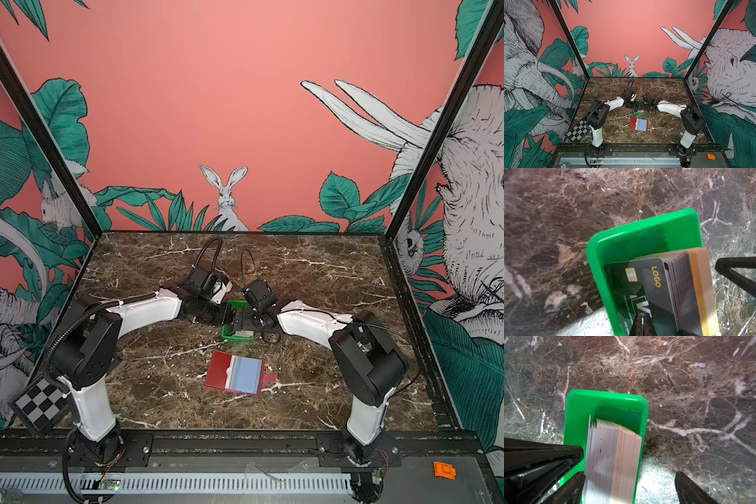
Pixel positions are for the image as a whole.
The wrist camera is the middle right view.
Q1. How much higher or lower than the tool line is the end black card at x=640, y=281, as seen by the wrist camera? Use cm.
A1. 2.8 up

Q2. How far does the TCP still need to travel forward to reach the level of the end black card at x=640, y=281? Use cm.
A2. 1.1

